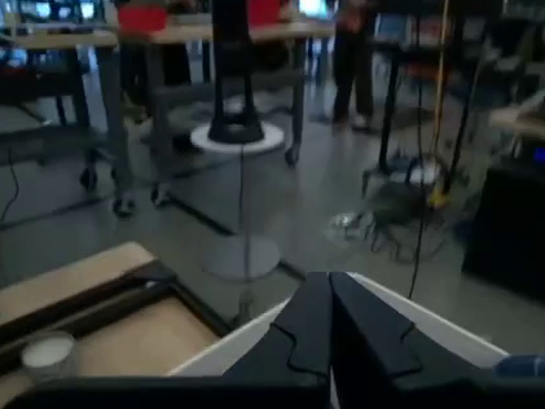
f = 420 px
Need depth of point (110, 282) from the camera.
(A) 2.94 m
(B) 0.32 m
(C) 1.41 m
(D) 0.67 m
Answer: (D) 0.67 m
Need depth of point (146, 294) from the camera.
(A) 0.23 m
(B) 1.09 m
(C) 0.65 m
(D) 0.39 m
Answer: (C) 0.65 m
Need depth of point (491, 312) from the camera.
(A) 0.69 m
(B) 1.10 m
(C) 2.76 m
(D) 1.74 m
Answer: (D) 1.74 m
Need depth of point (302, 268) from the camera.
(A) 1.07 m
(B) 2.02 m
Answer: (B) 2.02 m
Need depth of point (385, 264) from the camera.
(A) 1.02 m
(B) 2.06 m
Answer: (B) 2.06 m
Need depth of point (170, 215) from the camera.
(A) 10.03 m
(B) 4.99 m
(C) 2.49 m
Answer: (C) 2.49 m
